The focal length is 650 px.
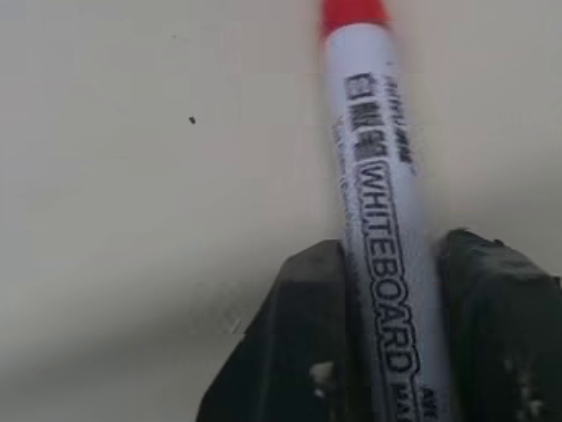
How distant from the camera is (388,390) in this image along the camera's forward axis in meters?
0.08

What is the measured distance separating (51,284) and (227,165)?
1.43 inches

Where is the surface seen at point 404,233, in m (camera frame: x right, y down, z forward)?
(0.018, 0.003, 0.094)

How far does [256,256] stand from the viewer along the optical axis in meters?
0.11

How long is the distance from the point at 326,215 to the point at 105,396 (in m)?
0.04

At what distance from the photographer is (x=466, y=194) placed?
10.8cm

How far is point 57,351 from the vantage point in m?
0.11

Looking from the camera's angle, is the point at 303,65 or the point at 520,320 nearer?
the point at 520,320

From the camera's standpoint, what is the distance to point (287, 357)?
0.225 feet

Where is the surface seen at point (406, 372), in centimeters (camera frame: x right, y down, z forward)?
(1.7, 2.1, 8.4)

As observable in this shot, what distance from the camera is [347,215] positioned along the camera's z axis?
0.10 metres

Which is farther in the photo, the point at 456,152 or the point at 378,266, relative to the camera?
the point at 456,152

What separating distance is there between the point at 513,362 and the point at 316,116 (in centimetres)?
6.7

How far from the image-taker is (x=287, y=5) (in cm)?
13.3

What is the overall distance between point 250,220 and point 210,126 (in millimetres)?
22

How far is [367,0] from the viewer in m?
0.12

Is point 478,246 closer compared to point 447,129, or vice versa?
point 478,246
